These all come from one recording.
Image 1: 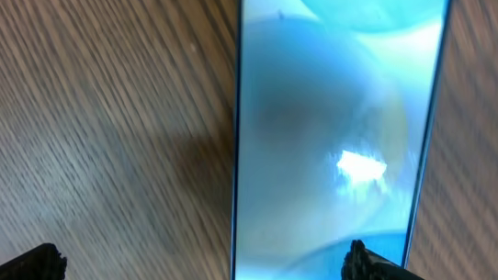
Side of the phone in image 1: right.
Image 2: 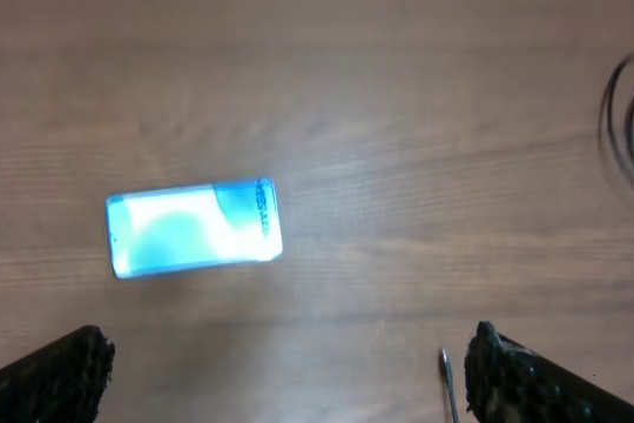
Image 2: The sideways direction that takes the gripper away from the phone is right.
